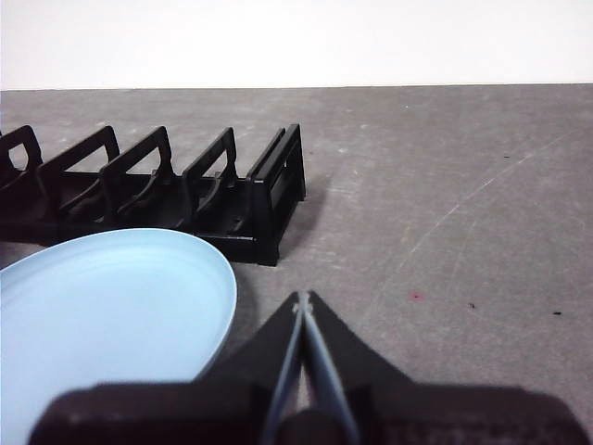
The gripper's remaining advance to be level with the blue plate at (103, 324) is 15.1 cm.
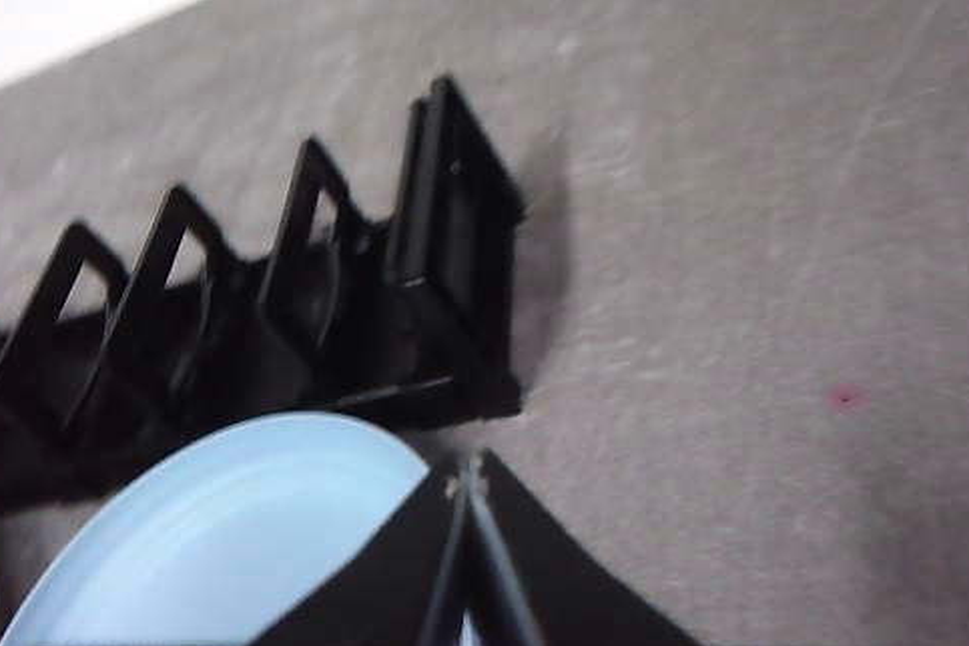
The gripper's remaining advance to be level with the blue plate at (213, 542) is 19.3 cm.
